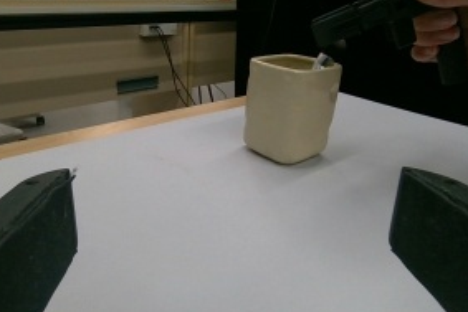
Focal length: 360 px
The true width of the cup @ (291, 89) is 4 inches.
